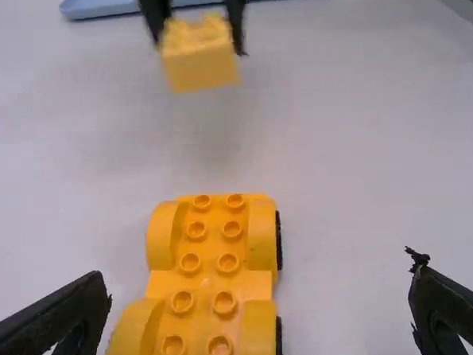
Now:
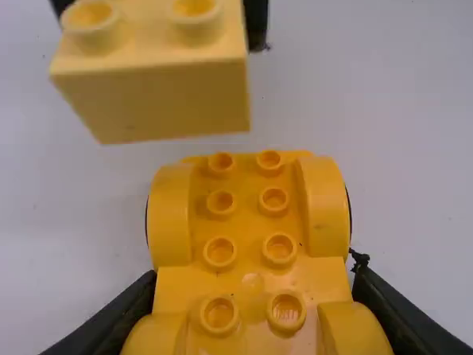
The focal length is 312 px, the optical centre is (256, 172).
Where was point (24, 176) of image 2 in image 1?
[75, 216]
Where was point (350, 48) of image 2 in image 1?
[320, 109]
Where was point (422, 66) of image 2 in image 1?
[375, 121]
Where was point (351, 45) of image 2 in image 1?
[321, 106]
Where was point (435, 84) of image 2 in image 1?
[384, 135]
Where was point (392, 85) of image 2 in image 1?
[351, 137]
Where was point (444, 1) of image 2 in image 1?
[397, 67]
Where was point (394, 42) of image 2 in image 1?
[355, 102]
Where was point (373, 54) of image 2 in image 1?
[338, 113]
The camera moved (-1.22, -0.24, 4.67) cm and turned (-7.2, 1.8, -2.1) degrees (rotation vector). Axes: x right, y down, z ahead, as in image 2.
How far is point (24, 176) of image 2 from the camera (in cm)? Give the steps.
Match in image 1: (75, 216)
Lens distortion: small
Corrected for the turn = (75, 216) rotated by (7.2, -1.8, 2.1) degrees = (62, 170)
Disparity in x = 62 - 24 = 38 px
Pixels from centre = 62 - 256 = -194 px
Depth = (focal length · move right - pixels from centre · move ahead) / disparity = (312 · (-1.22) - (-194) · 4.67) / 38 = (-380.64 - (-905.98)) / 38 = 525.34 / 38 = 13.8 cm
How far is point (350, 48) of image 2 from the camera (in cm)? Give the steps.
Match in image 1: (320, 109)
Lens distortion: small
Corrected for the turn = (320, 109) rotated by (7.2, -1.8, 2.1) degrees = (315, 70)
Disparity in x = 315 - 350 = -35 px
Pixels from centre = 315 - 256 = 59 px
Depth = (focal length · move right - pixels from centre · move ahead) / disparity = (312 · (-1.22) - 59 · 4.67) / (-35) = (-380.64 - 275.53) / (-35) = -656.17 / (-35) = 18.7 cm
